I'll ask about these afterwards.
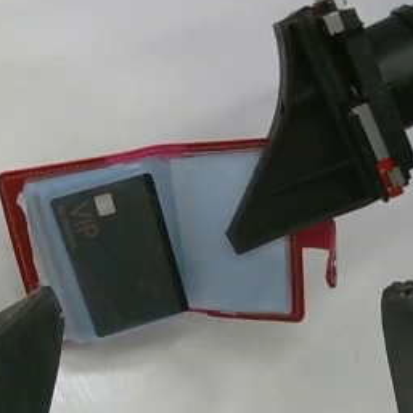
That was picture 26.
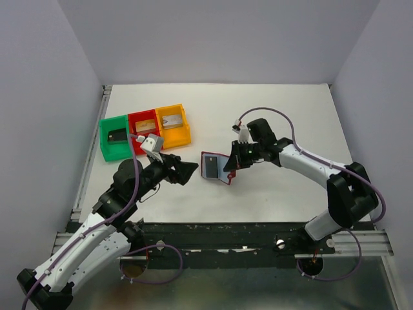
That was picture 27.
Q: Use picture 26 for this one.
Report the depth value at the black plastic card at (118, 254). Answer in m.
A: 0.335 m
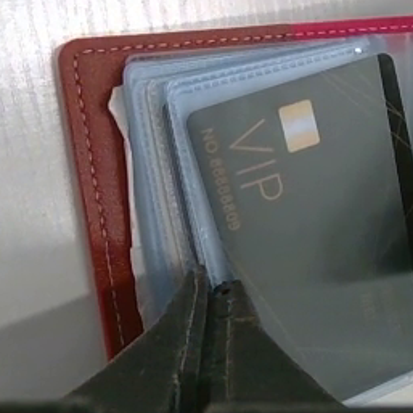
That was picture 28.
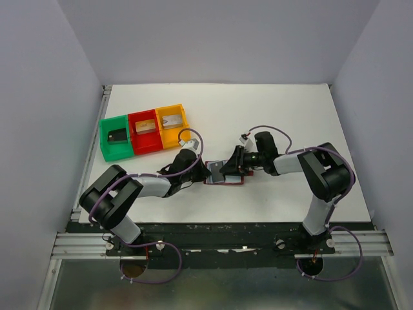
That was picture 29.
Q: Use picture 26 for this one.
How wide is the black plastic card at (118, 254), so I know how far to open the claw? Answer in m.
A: 0.052 m
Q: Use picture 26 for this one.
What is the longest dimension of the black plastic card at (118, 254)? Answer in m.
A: 0.080 m
